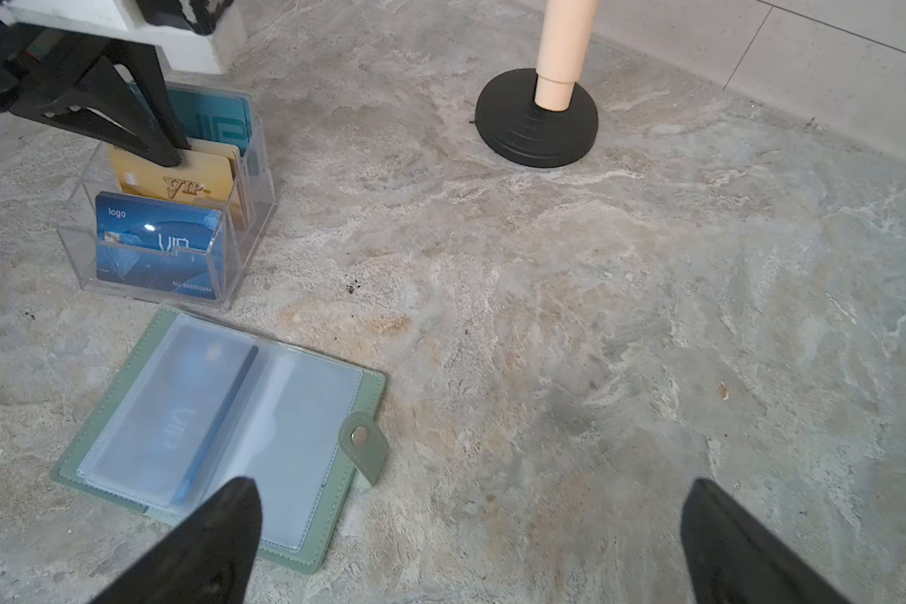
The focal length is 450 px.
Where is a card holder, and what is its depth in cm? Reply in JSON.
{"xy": [276, 404], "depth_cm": 27.6}
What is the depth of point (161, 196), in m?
0.31
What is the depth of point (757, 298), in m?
0.34
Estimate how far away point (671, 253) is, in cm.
36.2
